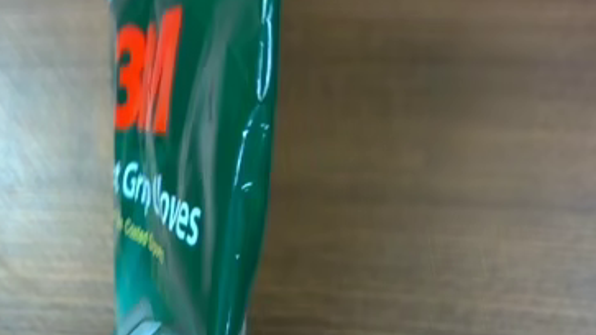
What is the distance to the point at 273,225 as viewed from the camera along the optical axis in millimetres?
239

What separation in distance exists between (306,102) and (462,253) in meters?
0.095

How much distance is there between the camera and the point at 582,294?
24.5 centimetres

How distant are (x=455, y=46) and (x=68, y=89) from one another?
6.91 inches

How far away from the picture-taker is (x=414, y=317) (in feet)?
0.786

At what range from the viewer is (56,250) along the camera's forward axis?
0.231 m

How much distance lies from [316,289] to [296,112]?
0.079 m

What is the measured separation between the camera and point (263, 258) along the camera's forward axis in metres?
0.237

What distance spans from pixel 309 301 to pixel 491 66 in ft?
0.426

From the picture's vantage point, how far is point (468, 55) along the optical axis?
251mm

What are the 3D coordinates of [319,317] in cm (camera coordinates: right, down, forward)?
(0.9, 6.7, 23.7)

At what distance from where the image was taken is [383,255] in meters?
0.241

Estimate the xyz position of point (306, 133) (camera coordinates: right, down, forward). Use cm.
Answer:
(0.3, -1.5, 24.3)

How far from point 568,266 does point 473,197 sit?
0.049 metres

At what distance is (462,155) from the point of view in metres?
0.247

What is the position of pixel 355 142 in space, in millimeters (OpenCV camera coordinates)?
(24, -11, 244)

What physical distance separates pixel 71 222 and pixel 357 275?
0.432ft

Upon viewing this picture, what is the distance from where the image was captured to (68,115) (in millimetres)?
236
